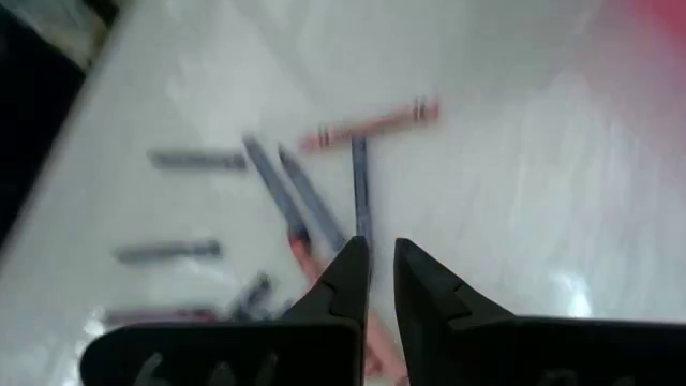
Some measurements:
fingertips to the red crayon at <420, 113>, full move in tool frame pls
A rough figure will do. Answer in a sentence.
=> Move 40mm right, 25mm up and 139mm forward.
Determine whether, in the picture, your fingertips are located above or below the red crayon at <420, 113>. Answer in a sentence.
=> The fingertips appear below the red crayon at <420, 113> in the picture.
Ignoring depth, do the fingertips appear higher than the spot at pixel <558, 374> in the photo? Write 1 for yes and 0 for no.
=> 1.
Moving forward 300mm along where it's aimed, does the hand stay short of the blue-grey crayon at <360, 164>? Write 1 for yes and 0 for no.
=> 0
